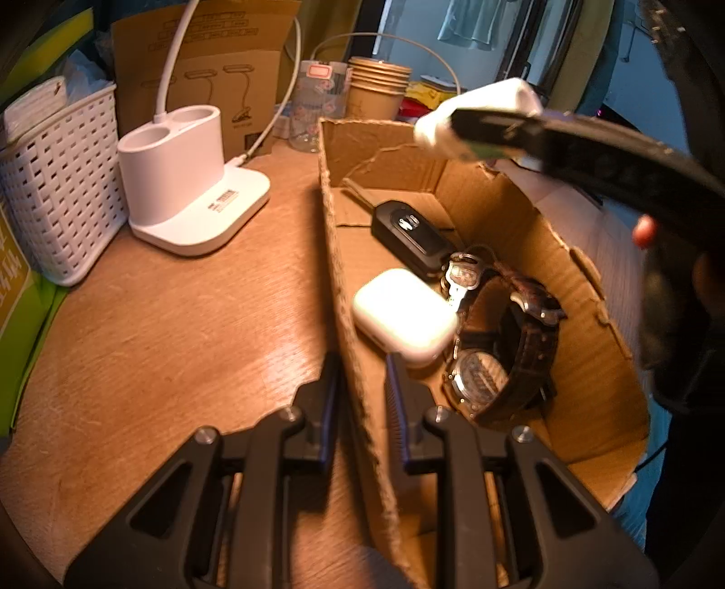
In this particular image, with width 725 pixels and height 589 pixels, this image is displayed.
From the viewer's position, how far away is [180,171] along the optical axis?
14.9 cm

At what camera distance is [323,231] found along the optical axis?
19.7 centimetres

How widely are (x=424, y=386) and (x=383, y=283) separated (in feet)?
0.21

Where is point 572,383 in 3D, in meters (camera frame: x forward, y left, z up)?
(0.111, -0.115, -0.050)

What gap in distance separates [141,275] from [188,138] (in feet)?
0.32

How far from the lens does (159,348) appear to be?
0.388ft

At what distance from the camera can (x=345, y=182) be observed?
22.0cm

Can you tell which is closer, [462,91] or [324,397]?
[324,397]

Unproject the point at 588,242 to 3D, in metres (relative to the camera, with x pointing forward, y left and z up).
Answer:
(0.300, -0.337, 0.073)

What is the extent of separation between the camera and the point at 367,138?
0.663 ft

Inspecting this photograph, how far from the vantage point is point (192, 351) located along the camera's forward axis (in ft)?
0.40

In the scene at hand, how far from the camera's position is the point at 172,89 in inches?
5.83

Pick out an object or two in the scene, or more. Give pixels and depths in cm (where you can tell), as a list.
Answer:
- open cardboard box (512, 217): 16.2 cm
- black key fob (408, 226): 18.3 cm
- white earbud case (403, 312): 13.3 cm
- brown-strapped watch (503, 362): 13.5 cm
- white basket (54, 181)

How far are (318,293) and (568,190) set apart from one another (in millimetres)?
555

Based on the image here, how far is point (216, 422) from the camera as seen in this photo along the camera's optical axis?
4.12 inches

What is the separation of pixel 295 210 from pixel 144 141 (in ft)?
0.44

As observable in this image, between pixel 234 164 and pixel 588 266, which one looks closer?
pixel 588 266

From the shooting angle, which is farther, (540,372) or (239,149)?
(239,149)
